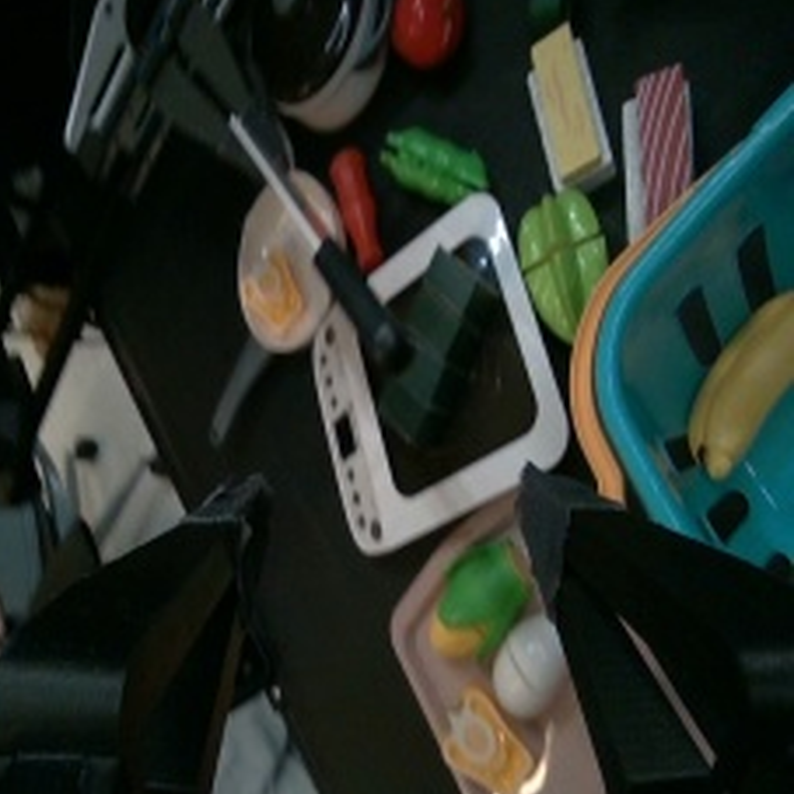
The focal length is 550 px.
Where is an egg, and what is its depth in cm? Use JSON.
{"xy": [529, 666], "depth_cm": 35.2}
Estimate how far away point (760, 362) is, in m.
0.290
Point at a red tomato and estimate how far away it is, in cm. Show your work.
Location: (428, 22)
Endpoints: (393, 27), (463, 27)
Size in the image = 463 − 393 = 70 px
Actual size ≈ 5.2 cm
Depth = focal length × actual size ÷ size in the image = 550 × 5.2 ÷ 70 = 40.9 cm
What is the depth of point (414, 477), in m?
0.423
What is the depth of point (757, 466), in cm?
31.6
